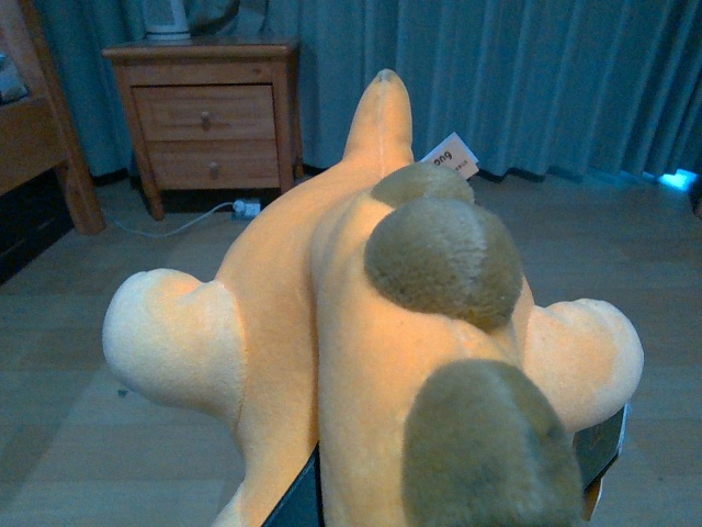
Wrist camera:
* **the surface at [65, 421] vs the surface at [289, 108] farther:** surface at [289, 108]
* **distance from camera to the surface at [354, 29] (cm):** 133.0
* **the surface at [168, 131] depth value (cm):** 122.4
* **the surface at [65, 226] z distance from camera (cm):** 129.3
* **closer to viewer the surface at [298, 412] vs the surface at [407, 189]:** surface at [407, 189]
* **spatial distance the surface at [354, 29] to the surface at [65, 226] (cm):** 105.9
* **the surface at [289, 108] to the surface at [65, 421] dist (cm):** 89.2
